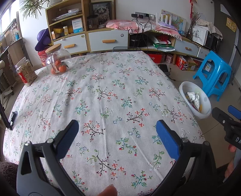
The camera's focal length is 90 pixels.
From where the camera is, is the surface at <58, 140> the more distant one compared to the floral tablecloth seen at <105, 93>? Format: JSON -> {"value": false}
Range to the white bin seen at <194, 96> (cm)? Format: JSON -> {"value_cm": 27.9}
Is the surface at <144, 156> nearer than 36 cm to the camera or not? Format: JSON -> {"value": true}
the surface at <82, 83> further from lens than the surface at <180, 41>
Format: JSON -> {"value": false}
